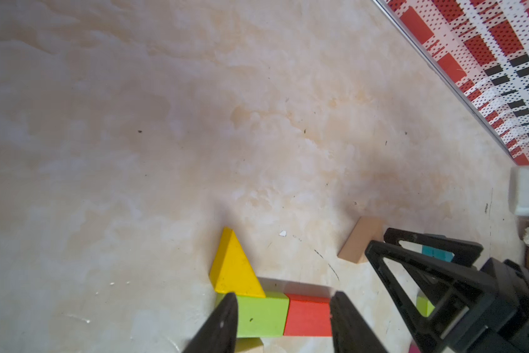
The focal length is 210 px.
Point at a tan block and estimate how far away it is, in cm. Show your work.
Pixel: (370, 227)
Edge pixels: (351, 262), (377, 217)
Span in pixels = sqrt((377 - 351)**2 + (262 - 217)**2) = 52 px
Actual span ~ 6.1 cm
Distance = focal length * actual span / span in pixels = 210 * 6.1 / 52 = 24.6 cm
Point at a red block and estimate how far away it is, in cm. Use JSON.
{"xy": [308, 316], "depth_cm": 19.4}
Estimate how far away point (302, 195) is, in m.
0.218
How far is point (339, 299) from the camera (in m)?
0.089
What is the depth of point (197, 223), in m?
0.171
